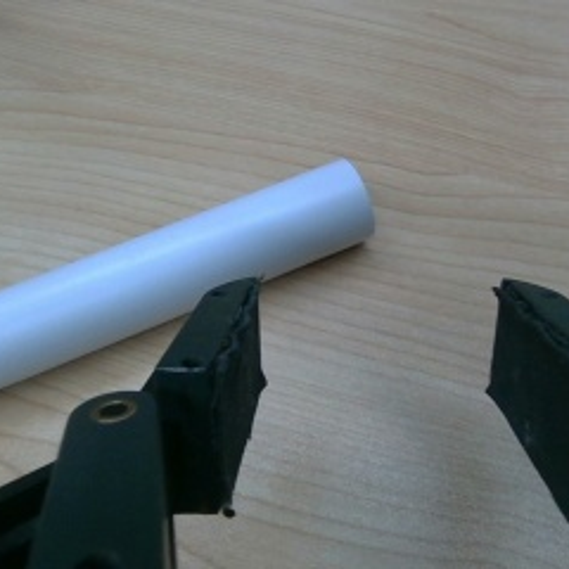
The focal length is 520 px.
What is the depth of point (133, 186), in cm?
18.4
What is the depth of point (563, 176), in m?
0.176
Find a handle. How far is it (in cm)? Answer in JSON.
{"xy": [103, 290], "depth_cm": 14.0}
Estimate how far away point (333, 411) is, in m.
0.136
